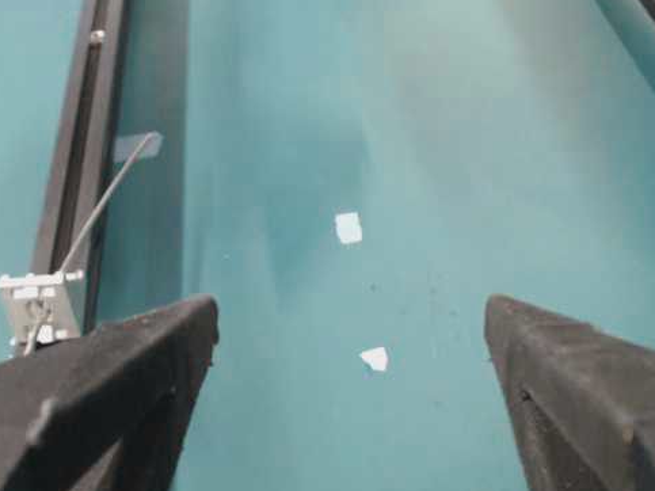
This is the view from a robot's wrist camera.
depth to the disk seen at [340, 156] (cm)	no disk in view
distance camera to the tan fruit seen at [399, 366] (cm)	not in this picture
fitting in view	true
